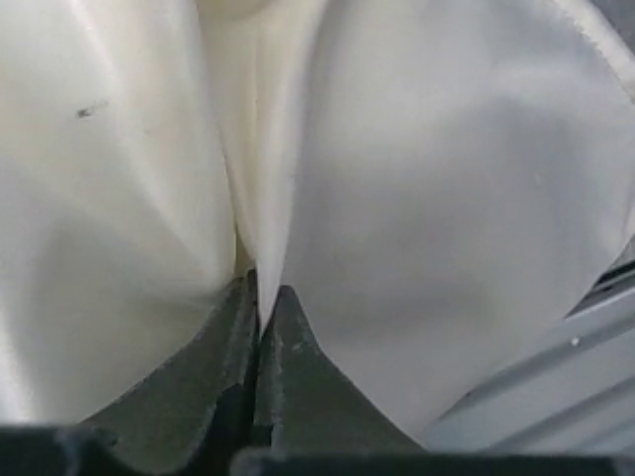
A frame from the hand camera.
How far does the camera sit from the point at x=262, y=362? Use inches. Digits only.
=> 4.1
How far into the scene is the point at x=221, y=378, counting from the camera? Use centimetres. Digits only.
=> 9.6
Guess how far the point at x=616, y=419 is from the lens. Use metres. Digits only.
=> 0.367
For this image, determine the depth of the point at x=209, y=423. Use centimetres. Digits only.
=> 8.1
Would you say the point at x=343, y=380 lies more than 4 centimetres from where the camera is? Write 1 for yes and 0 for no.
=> 1
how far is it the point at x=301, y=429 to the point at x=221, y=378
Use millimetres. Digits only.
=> 20
